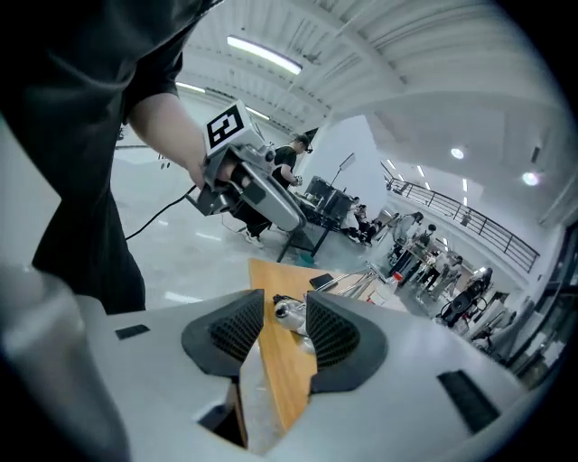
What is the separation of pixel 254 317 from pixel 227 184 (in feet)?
0.56

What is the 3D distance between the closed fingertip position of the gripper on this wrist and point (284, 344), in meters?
0.29

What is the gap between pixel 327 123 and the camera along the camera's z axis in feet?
7.64

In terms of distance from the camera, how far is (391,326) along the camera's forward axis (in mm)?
41

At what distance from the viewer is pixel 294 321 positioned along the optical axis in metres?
0.29

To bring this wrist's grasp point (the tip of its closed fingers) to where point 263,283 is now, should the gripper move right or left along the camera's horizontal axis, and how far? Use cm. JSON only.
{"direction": "left", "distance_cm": 7.4}

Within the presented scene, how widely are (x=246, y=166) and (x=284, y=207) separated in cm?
7.3

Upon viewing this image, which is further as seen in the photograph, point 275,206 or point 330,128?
point 330,128

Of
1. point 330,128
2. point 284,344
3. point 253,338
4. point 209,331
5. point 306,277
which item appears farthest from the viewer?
point 330,128

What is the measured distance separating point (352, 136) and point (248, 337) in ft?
11.83

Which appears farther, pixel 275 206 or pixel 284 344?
pixel 284 344

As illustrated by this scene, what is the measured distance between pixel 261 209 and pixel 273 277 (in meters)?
0.37

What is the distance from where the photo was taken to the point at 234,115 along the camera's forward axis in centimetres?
14.6

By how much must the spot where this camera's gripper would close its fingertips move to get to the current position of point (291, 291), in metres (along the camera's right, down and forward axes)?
(0.020, 0.169, 0.349)

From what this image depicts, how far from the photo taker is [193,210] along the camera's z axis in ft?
6.13

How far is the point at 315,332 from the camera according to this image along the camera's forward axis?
0.08 m

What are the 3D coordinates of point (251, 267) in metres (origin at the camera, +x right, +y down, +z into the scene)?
(-0.132, 0.145, 0.481)

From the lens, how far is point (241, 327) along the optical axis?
0.229 feet

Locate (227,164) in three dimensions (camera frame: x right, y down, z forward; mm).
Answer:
(-81, -85, 164)

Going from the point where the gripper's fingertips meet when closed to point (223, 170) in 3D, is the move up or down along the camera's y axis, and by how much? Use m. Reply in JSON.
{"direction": "up", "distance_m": 0.131}

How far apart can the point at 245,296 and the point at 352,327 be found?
0.216 feet

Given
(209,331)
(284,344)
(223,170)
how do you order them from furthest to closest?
(284,344) > (223,170) > (209,331)

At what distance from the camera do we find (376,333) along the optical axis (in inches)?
1.61

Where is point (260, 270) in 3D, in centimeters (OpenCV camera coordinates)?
(-9.9, 15.5, 48.5)

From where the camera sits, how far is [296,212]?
0.599 feet

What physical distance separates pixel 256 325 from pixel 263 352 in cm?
26.5

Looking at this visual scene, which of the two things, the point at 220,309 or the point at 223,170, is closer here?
the point at 220,309
